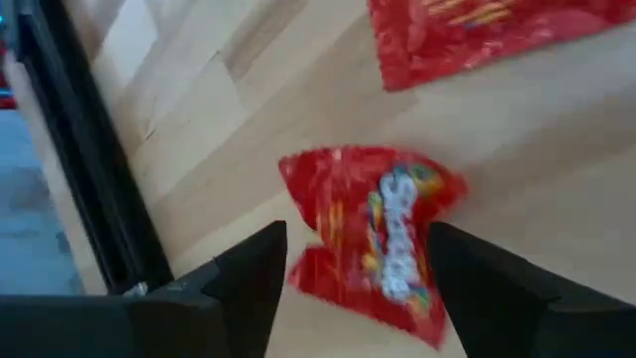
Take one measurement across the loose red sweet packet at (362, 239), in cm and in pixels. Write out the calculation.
True span ≈ 7.2 cm
Edge pixels: (352, 309), (377, 147)
Span in pixels = √((377 - 352)² + (309 - 147)²) = 164 px
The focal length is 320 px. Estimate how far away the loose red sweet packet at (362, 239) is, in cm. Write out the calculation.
Distance = focal length · true span / span in pixels = 320 · 7.2 / 164 = 14.0 cm
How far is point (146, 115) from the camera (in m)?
0.239
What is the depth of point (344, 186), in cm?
13.7
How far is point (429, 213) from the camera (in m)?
0.124
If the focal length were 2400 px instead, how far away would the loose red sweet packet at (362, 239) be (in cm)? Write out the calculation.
Distance = focal length · true span / span in pixels = 2400 · 7.2 / 164 = 105.4 cm
